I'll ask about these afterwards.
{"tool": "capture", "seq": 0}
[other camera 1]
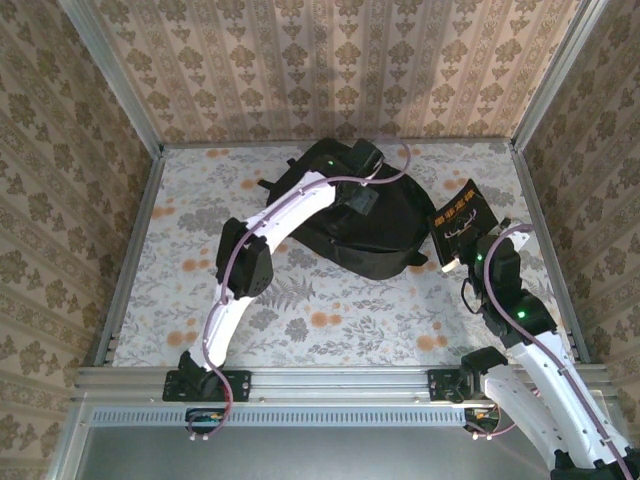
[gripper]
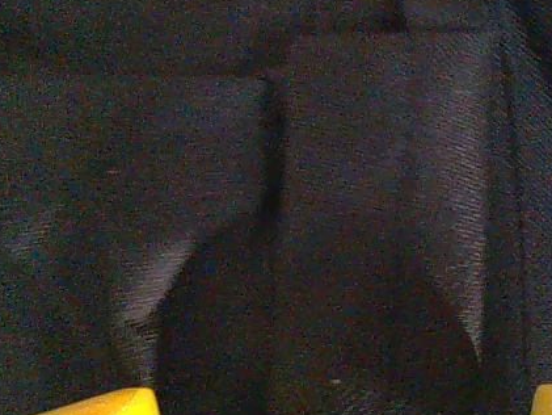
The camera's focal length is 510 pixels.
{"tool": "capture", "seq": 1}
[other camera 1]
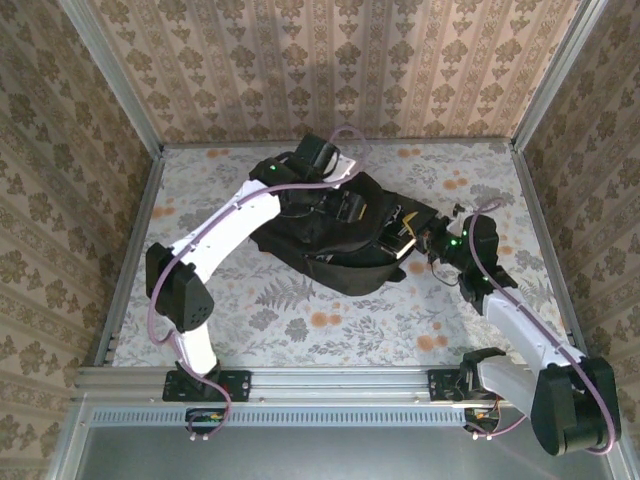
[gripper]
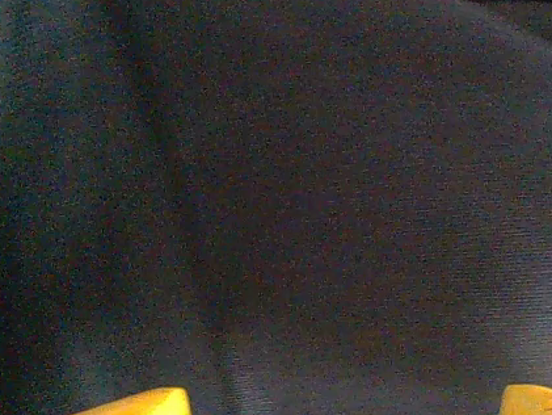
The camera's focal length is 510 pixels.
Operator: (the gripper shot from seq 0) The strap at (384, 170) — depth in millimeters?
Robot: 97
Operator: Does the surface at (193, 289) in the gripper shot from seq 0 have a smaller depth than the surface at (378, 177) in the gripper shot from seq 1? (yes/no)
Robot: yes
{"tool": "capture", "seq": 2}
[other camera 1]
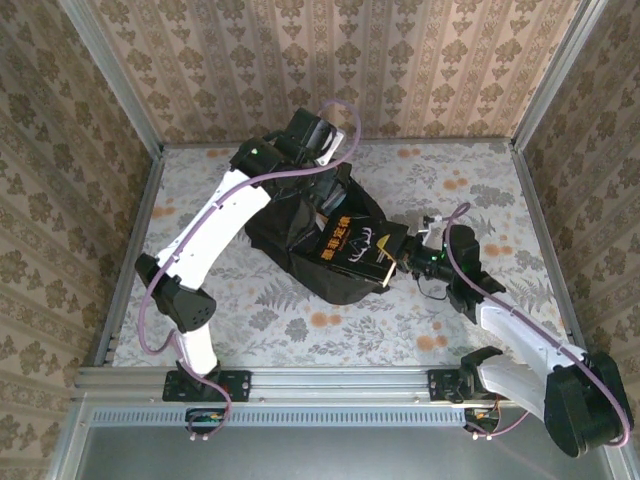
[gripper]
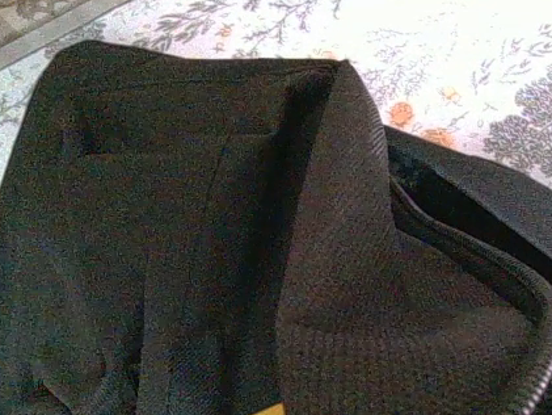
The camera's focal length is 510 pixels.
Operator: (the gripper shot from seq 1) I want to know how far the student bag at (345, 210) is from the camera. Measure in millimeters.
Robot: 150
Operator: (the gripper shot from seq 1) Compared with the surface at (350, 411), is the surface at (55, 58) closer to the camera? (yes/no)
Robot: no
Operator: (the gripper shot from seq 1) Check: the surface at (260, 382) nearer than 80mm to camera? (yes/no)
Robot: no
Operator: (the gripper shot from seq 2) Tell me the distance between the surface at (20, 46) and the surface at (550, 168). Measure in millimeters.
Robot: 479
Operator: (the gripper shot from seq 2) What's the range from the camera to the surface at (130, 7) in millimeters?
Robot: 486
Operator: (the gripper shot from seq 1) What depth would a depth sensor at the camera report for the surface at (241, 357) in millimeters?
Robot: 148
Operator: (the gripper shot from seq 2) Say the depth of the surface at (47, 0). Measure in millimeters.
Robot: 501
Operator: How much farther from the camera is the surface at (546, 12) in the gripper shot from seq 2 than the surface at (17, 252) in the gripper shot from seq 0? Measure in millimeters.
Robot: 308
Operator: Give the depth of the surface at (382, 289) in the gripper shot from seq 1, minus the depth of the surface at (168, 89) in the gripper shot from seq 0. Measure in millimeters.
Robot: 30
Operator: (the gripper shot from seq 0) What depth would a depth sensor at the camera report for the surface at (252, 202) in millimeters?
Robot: 110
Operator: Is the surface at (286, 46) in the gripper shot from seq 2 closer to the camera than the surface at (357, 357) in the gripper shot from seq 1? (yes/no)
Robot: no
